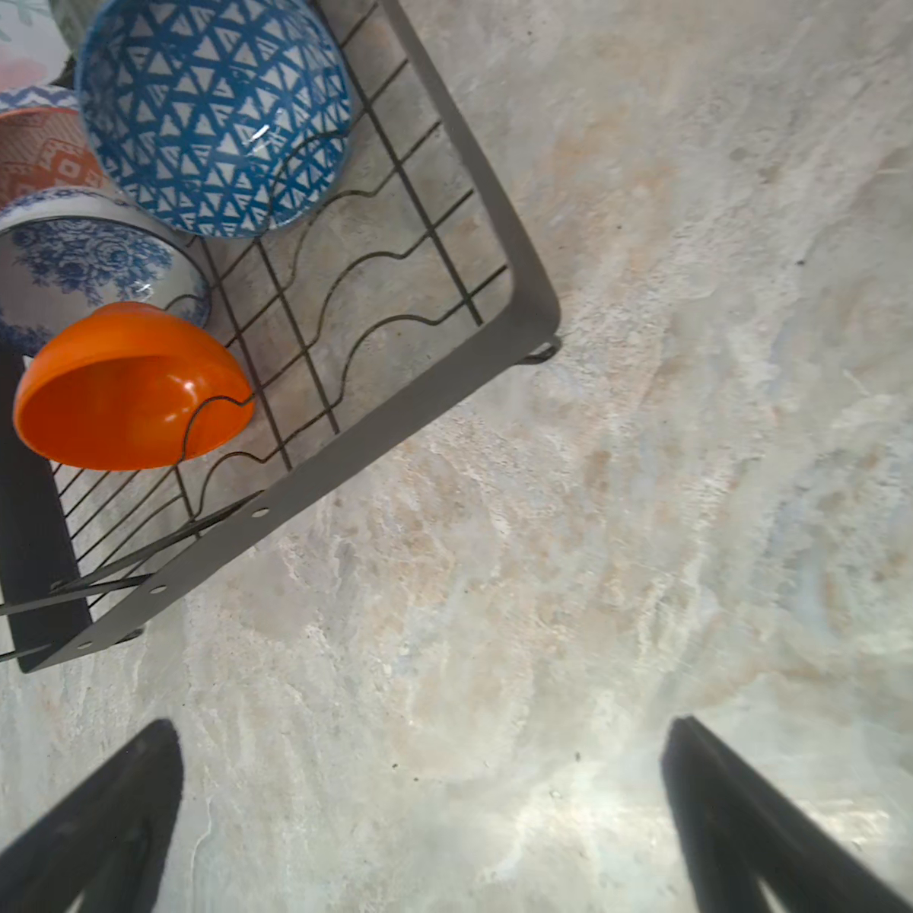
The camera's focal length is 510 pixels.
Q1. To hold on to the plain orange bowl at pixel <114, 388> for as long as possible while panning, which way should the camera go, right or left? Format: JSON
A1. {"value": "left"}

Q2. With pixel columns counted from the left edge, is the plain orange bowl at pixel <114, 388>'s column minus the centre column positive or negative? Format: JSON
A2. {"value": "negative"}

